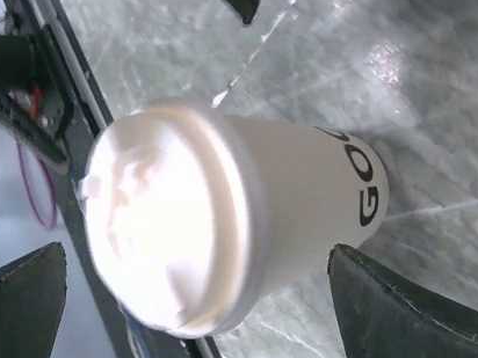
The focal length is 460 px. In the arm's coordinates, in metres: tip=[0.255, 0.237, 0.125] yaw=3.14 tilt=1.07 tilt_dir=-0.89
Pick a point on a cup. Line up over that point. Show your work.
Cup: at (214, 209)
Going straight down, the gripper lands at: (197, 254)
Error right in the image: about 0.011 m
Error up in the image: about 0.016 m
Image right, in the arm's axes = (cos(yaw), sin(yaw)) = (cos(3.14), sin(3.14)) = (-1.000, 0.002)
Image up, in the arm's axes = (-sin(yaw), cos(yaw)) = (-0.002, -1.000)
Move = error right * image right + error up * image up = 0.011 * (-1.000, 0.002) + 0.016 * (-0.002, -1.000) = (-0.011, -0.016) m
New position = tip + move = (0.255, 0.237) + (-0.011, -0.016) = (0.244, 0.221) m
Distance to move = sqrt((-0.011)^2 + (-0.016)^2) = 0.019 m
Lined up already (within 0.02 m)? 0.019 < 0.02, so yes
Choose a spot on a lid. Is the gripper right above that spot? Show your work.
Lid: at (147, 195)
Going straight down, the gripper lands at: (197, 254)
Error right in the image: about -0.023 m
Error up in the image: about 0.017 m
Image right, in the arm's axes = (cos(yaw), sin(yaw)) = (cos(3.14), sin(3.14)) = (-1.000, 0.002)
Image up, in the arm's axes = (-sin(yaw), cos(yaw)) = (-0.002, -1.000)
Move = error right * image right + error up * image up = -0.023 * (-1.000, 0.002) + 0.017 * (-0.002, -1.000) = (0.023, -0.017) m
New position = tip + move = (0.255, 0.237) + (0.023, -0.017) = (0.278, 0.220) m
Distance to move = sqrt(0.023^2 + (-0.017)^2) = 0.029 m
Lined up (within 0.02 m)? 0.029 >= 0.02, so no
